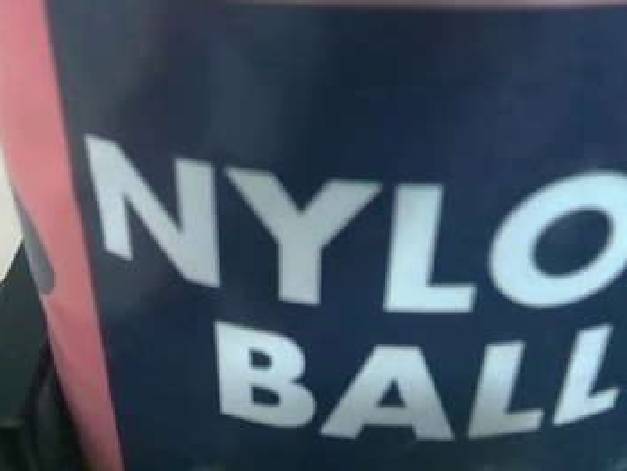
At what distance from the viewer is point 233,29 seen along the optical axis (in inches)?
1.69

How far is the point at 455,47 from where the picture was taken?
0.043m

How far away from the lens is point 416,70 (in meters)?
0.043

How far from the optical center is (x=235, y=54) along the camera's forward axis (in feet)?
0.144

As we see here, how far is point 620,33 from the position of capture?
0.044m

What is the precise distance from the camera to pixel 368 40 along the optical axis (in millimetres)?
43

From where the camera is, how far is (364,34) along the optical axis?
0.042 m

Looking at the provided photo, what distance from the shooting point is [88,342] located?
55 millimetres
